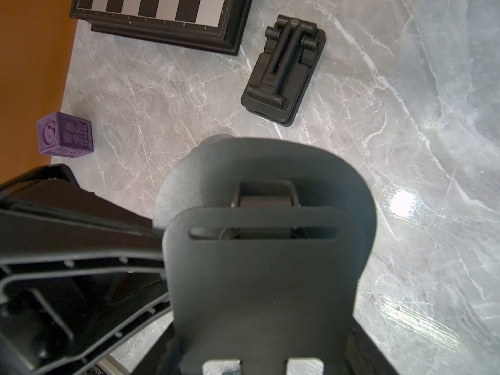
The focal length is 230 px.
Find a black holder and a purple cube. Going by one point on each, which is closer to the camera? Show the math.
Black holder: pixel (282, 74), depth ≈ 27.2 cm
Purple cube: pixel (63, 131), depth ≈ 38.5 cm
Depths: 27.2 < 38.5
Closer to the camera: black holder
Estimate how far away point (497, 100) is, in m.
0.229
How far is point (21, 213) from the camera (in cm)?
8.0
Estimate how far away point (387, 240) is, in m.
0.260
